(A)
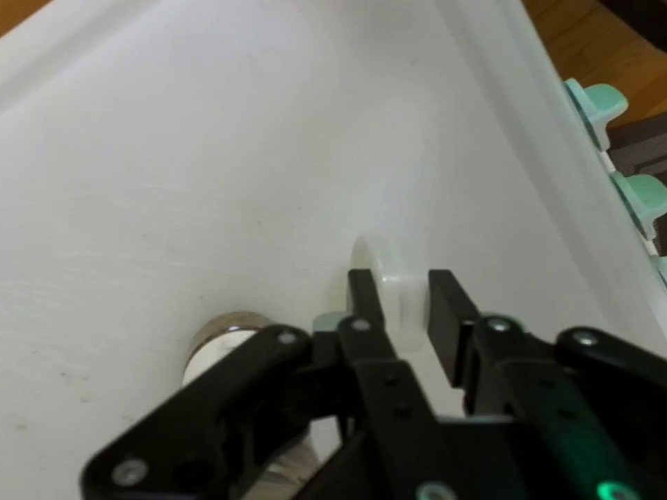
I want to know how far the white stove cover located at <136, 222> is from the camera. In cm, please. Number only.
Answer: 19.8
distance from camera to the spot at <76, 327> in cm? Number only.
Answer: 20.3
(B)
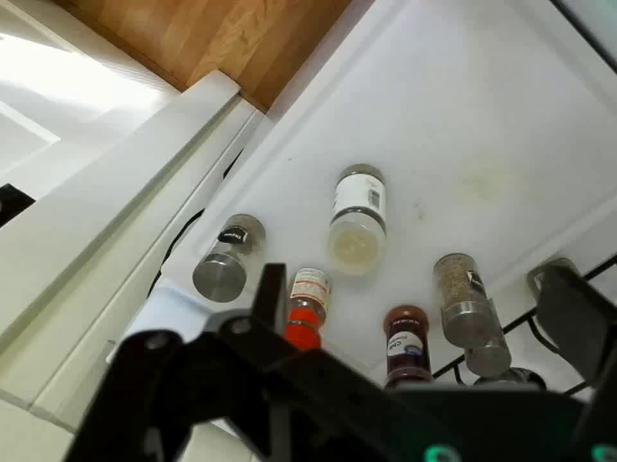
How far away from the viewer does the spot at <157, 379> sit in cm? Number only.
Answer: 9.6
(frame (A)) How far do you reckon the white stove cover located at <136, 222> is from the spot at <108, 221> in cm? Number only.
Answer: 1.1
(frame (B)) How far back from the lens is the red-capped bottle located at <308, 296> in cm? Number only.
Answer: 45.1
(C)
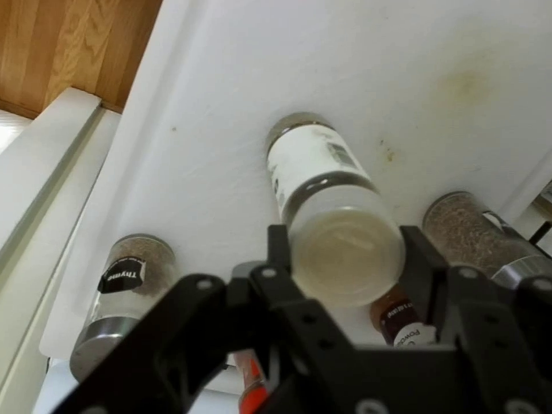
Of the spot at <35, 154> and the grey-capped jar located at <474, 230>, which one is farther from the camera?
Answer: spot at <35, 154>
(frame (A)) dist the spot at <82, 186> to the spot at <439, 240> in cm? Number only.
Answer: 14.6
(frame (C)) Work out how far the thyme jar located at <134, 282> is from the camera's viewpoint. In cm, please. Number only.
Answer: 22.7
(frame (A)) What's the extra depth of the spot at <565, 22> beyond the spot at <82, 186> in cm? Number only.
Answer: 100.8
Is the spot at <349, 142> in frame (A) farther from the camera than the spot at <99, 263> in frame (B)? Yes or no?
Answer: no
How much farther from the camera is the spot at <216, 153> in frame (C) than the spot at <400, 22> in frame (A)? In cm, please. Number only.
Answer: 5.4
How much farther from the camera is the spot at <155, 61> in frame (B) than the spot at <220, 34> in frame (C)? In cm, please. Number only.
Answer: 121.6
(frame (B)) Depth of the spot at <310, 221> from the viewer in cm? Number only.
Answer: 46.6
